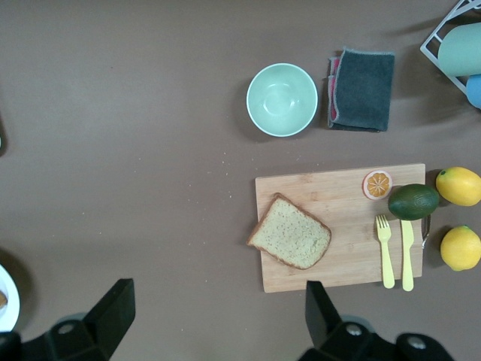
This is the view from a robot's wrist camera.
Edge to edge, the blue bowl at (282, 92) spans 12.0 centimeters.
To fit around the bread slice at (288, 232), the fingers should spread 14.1 centimeters.
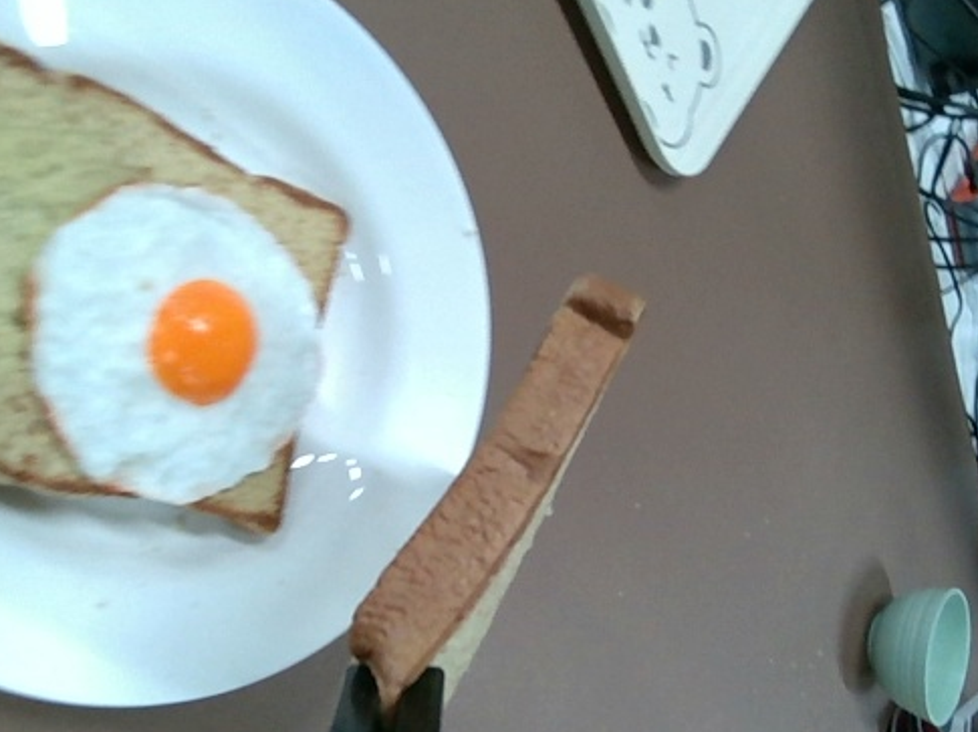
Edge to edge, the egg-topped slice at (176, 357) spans 8.7 centimeters.
